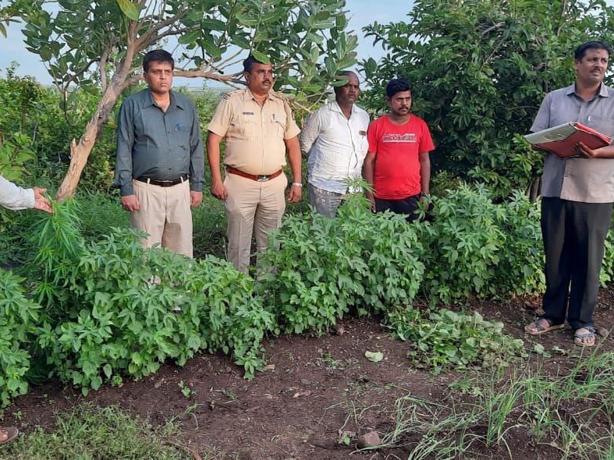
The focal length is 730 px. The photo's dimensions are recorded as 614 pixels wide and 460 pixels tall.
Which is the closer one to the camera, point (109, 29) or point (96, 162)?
point (109, 29)

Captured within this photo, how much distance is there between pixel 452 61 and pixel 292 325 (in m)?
2.75

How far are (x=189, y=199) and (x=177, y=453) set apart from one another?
7.01 feet

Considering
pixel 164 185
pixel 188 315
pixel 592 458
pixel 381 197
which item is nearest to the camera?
pixel 592 458

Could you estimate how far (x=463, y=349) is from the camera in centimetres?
444

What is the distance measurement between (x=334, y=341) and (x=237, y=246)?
1118 millimetres

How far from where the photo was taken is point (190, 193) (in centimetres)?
503

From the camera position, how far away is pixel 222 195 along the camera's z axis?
5.23 metres

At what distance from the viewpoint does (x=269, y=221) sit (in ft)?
17.8

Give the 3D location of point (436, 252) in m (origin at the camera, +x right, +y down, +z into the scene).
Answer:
(0.93, 0.16, 5.30)

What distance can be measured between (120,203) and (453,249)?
3.29 m

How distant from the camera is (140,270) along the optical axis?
385cm

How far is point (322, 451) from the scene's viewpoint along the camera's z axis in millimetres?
3336

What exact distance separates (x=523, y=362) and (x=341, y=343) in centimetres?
110

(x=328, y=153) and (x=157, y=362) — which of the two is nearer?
(x=157, y=362)

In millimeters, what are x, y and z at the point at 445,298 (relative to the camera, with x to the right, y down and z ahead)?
(986, 486, 5244)

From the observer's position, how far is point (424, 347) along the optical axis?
4.47m

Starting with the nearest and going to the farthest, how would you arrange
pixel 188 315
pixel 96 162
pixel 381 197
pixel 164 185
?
pixel 188 315, pixel 164 185, pixel 381 197, pixel 96 162

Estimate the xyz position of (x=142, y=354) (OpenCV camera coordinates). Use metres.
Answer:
(-0.86, 0.65, 3.79)

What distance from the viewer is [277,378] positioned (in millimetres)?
4102

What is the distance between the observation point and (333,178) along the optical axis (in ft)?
18.3

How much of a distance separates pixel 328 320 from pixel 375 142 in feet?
5.55

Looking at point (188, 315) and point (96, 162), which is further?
point (96, 162)
